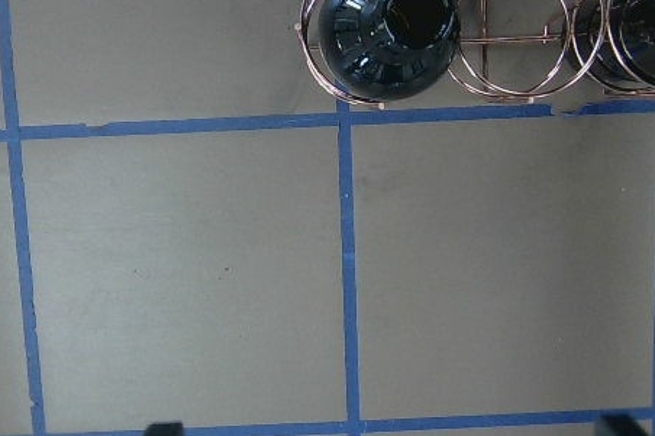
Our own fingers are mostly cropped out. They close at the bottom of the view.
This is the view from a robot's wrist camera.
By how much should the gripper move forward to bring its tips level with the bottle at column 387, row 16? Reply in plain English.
In the gripper's forward direction, the gap from the tips to the bottle at column 387, row 16 measures 8.7 centimetres.

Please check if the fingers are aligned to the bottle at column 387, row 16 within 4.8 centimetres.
No

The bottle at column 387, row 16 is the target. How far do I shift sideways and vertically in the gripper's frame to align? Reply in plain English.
In the gripper's own frame, pointing the fingers straight at the bottle at column 387, row 16 calls for a shift of 0.6 centimetres right and 11.1 centimetres up.

